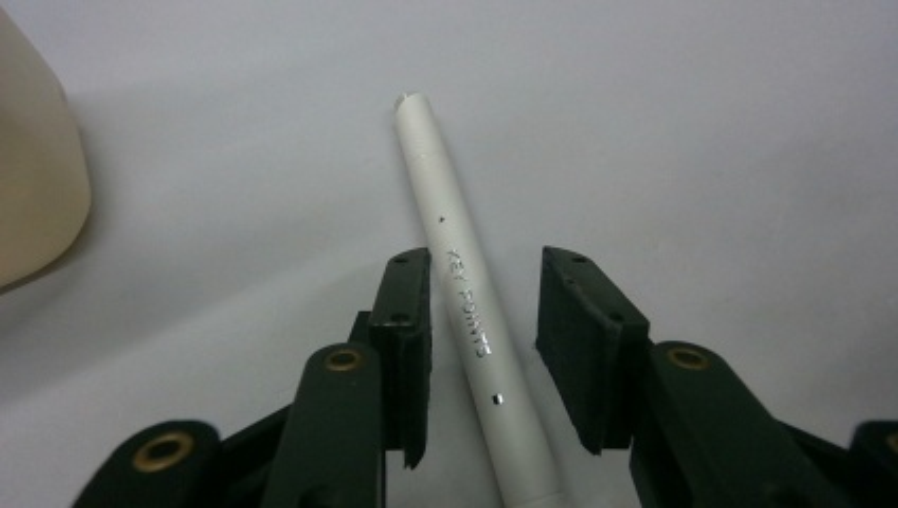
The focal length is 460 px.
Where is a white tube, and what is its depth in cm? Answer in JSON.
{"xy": [522, 458], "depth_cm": 8.4}
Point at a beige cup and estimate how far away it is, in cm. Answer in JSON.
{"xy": [45, 185], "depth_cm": 11.0}
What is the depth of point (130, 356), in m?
0.113
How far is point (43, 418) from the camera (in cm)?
10.5
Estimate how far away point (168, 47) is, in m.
0.173
